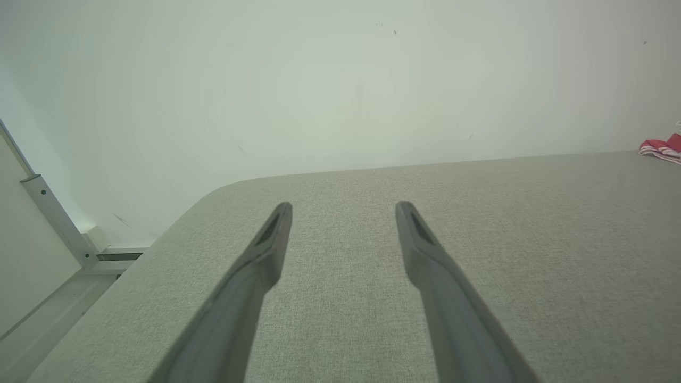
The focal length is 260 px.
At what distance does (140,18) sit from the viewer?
0.573m

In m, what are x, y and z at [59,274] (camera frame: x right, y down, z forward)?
(-0.891, 0.225, 0.770)

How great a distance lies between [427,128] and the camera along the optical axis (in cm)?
65.4

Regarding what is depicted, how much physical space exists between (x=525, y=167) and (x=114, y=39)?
95.1 cm

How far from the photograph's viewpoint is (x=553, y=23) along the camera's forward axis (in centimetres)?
53.4

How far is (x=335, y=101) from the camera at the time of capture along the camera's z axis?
63.3cm

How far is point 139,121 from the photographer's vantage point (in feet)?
2.245

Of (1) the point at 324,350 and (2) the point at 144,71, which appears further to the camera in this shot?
(2) the point at 144,71

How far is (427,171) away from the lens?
46.3 centimetres

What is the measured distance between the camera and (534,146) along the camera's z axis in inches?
25.97

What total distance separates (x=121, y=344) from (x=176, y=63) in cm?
63.5

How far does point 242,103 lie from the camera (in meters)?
0.646

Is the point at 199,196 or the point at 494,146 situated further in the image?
the point at 199,196

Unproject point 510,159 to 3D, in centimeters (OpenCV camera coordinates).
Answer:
(32.6, -8.3, 49.2)

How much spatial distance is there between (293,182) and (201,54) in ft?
1.337

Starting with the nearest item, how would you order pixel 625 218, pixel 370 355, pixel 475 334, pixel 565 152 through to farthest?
pixel 475 334
pixel 370 355
pixel 625 218
pixel 565 152

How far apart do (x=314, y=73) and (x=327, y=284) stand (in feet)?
1.701
